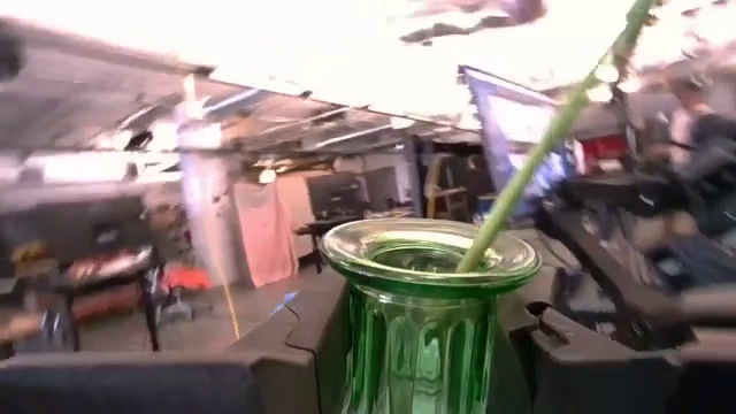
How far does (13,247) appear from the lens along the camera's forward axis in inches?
106.25

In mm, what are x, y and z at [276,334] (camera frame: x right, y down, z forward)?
(-16, 21, 64)

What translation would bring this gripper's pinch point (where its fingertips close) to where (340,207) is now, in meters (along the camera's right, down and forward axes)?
(-0.367, -0.054, 4.290)

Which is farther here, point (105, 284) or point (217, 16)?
point (217, 16)

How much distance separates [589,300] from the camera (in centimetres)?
83.9

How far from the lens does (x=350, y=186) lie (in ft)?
14.796

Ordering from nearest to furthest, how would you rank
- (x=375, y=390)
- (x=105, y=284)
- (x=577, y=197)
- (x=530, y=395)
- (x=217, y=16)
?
1. (x=530, y=395)
2. (x=375, y=390)
3. (x=577, y=197)
4. (x=105, y=284)
5. (x=217, y=16)

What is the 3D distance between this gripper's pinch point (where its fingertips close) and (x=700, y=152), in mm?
456

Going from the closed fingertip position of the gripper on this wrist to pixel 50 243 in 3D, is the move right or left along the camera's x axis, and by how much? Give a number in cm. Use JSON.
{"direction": "left", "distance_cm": 219.9}

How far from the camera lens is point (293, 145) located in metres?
4.992

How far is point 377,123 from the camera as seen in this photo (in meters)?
5.149

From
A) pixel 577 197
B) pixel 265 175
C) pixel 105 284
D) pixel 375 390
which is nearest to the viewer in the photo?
pixel 375 390

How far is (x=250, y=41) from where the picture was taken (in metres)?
3.552

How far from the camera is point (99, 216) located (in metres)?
2.729

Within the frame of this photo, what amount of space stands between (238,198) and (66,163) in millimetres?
1794

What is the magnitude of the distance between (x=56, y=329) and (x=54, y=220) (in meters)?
0.741

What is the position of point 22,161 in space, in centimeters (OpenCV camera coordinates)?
(-346.0, -48.6, 365.7)

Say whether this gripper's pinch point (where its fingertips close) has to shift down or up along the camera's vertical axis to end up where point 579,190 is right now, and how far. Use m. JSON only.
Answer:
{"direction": "up", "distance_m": 0.054}

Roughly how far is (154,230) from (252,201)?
6.527ft

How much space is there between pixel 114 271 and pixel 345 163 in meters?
3.061

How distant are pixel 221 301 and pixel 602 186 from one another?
15.910 feet

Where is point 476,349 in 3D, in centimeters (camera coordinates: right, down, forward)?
(2.3, 3.1, 8.2)

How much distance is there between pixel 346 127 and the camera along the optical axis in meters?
5.062

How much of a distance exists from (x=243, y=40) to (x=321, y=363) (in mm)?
4011

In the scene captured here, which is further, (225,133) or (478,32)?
(225,133)

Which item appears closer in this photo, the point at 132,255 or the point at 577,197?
the point at 577,197

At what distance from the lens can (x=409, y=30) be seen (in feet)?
12.386
